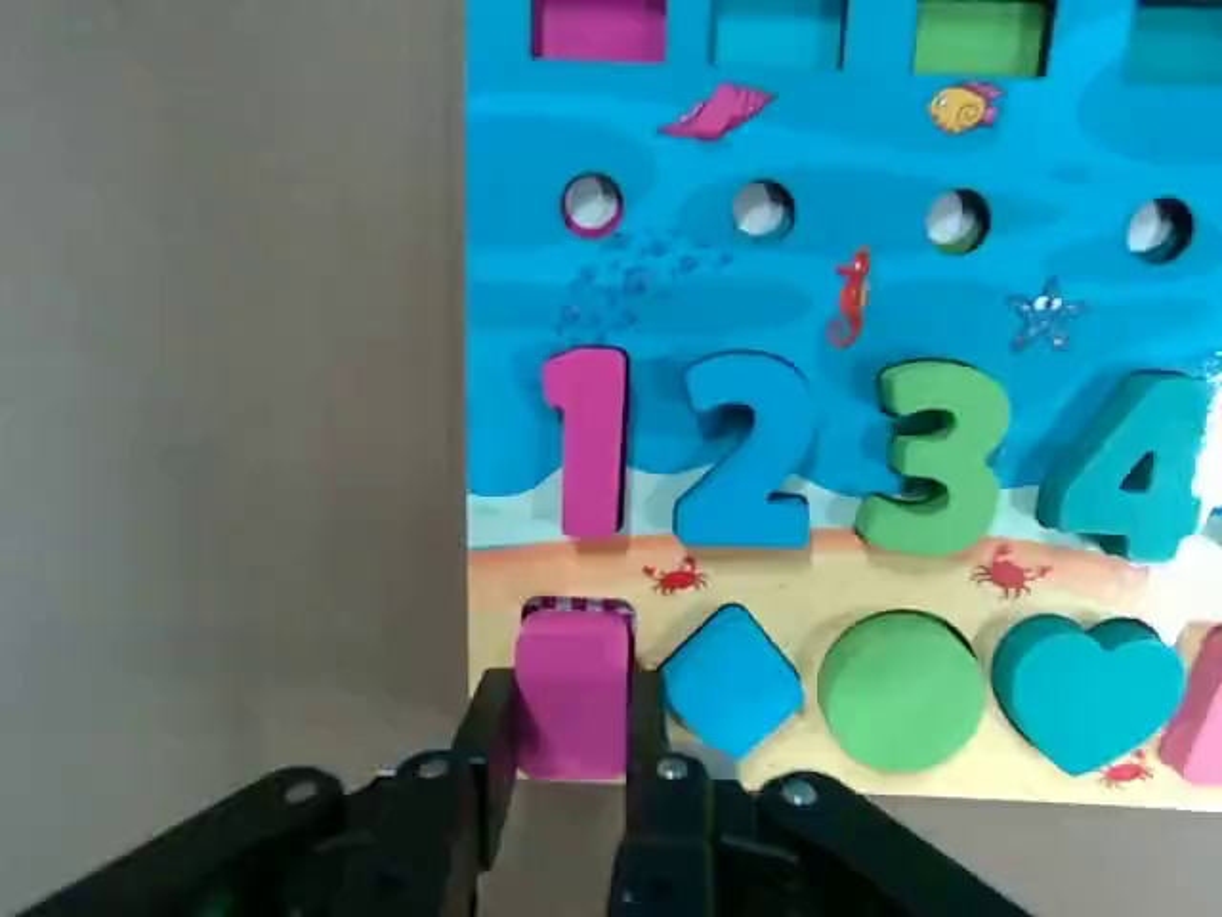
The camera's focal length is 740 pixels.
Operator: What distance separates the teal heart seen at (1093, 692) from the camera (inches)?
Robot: 5.9
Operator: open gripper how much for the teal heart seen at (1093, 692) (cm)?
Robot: 3.3
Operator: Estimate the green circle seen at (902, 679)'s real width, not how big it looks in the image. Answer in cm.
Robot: 3.3
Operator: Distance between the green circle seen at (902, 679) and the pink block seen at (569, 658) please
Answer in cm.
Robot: 6.9
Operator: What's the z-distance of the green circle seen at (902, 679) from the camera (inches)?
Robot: 6.0
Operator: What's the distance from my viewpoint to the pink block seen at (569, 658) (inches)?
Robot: 5.8
